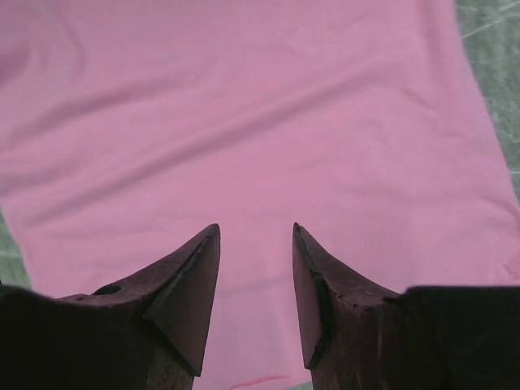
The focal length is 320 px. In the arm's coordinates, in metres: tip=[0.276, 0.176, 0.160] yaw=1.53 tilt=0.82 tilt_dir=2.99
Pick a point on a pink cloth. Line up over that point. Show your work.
Pink cloth: at (161, 119)
Where the gripper would land: (243, 202)
Error right in the picture ≈ -0.073 m
Error up in the picture ≈ 0.075 m
Picture right, in the arm's axes = (cos(yaw), sin(yaw)) = (cos(1.53), sin(1.53)) = (0.041, 0.999)
Picture up, in the arm's axes = (-sin(yaw), cos(yaw)) = (-0.999, 0.041)
Move = error right * picture right + error up * picture up = -0.073 * (0.041, 0.999) + 0.075 * (-0.999, 0.041) = (-0.078, -0.070) m
Goal = tip + move = (0.276, 0.176) + (-0.078, -0.070) = (0.198, 0.106) m
Length of the move = sqrt((-0.078)^2 + (-0.070)^2) = 0.105 m
Lined up to begin with (within 0.02 m)? 0.105 >= 0.02, so no
